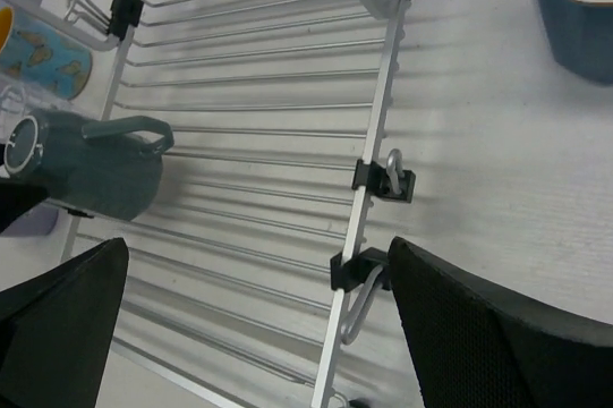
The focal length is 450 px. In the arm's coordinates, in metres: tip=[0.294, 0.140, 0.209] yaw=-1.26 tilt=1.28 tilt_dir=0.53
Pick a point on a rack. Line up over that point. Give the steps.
Rack: at (264, 43)
Going straight down, the gripper lands at: (426, 285)
Gap right in the picture ≈ -0.127 m
Gap up in the picture ≈ 0.241 m
Picture right, in the arm's axes = (cos(yaw), sin(yaw)) = (cos(-1.26), sin(-1.26)) = (0.306, -0.952)
Picture up, in the arm's axes = (-sin(yaw), cos(yaw)) = (0.952, 0.306)
Move = gap right × picture right + gap up × picture up = -0.127 × (0.306, -0.952) + 0.241 × (0.952, 0.306) = (0.191, 0.195) m
New position = tip + move = (0.294, 0.140) + (0.191, 0.195) = (0.485, 0.335) m
Distance to move = √(0.191² + 0.195²) = 0.273 m
Lined up to begin with (within 0.02 m)? 0.273 ≥ 0.02, so no
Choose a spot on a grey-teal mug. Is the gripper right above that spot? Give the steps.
Grey-teal mug: at (95, 166)
Going straight down, the gripper lands at: (426, 285)
Gap right in the picture ≈ -0.210 m
Gap up in the picture ≈ 0.094 m
Picture right, in the arm's axes = (cos(yaw), sin(yaw)) = (cos(-1.26), sin(-1.26)) = (0.306, -0.952)
Picture up, in the arm's axes = (-sin(yaw), cos(yaw)) = (0.952, 0.306)
Move = gap right × picture right + gap up × picture up = -0.210 × (0.306, -0.952) + 0.094 × (0.952, 0.306) = (0.025, 0.229) m
New position = tip + move = (0.294, 0.140) + (0.025, 0.229) = (0.319, 0.369) m
Distance to move = √(0.025² + 0.229²) = 0.230 m
Lined up (within 0.02 m)? 0.230 ≥ 0.02, so no
